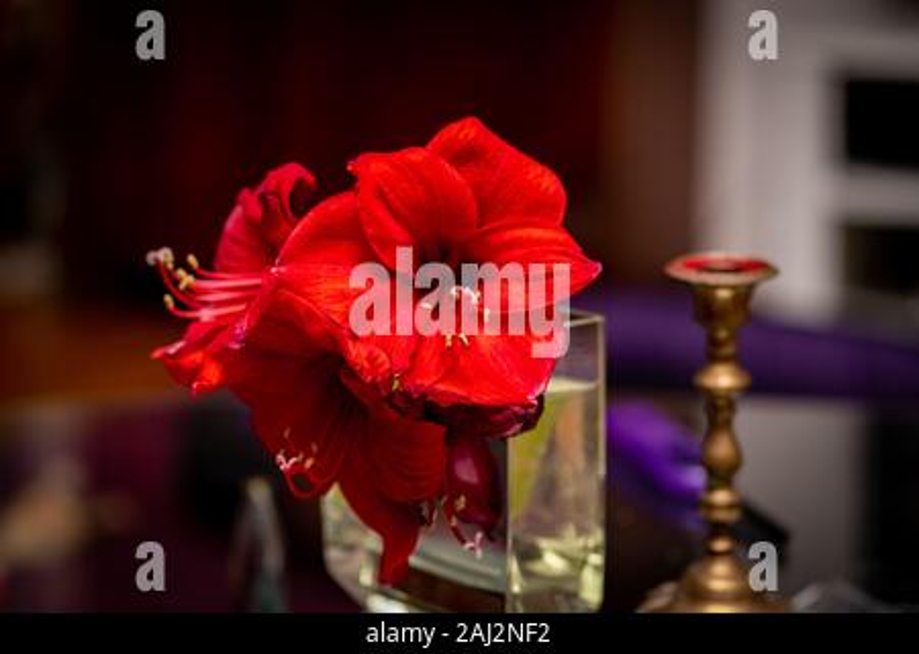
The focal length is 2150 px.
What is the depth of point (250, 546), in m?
1.318
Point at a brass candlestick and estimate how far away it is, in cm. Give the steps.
Location: (721, 442)
Edge pixels: (713, 610), (721, 254)
Size in the image = sqrt((721 - 713)^2 + (610 - 254)^2) = 356 px
Physical size: about 18.8 cm
Distance = focal length * physical size / size in the image = 2150 * 18.8 / 356 = 113.5 cm
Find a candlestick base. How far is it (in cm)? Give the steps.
Location: (713, 591)
Edge pixels: (648, 595), (783, 599)
Size in the image = sqrt((783 - 648)^2 + (599 - 595)^2) = 135 px
Physical size: about 7.1 cm
Distance = focal length * physical size / size in the image = 2150 * 7.1 / 135 = 113.1 cm
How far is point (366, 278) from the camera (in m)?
1.003
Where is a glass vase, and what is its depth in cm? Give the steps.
Location: (531, 514)
Edge pixels: (368, 610), (603, 432)
Size in the image = sqrt((603 - 368)^2 + (610 - 432)^2) = 295 px
Physical size: about 15.3 cm
Distance = focal length * physical size / size in the image = 2150 * 15.3 / 295 = 111.5 cm
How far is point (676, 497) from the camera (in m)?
1.496
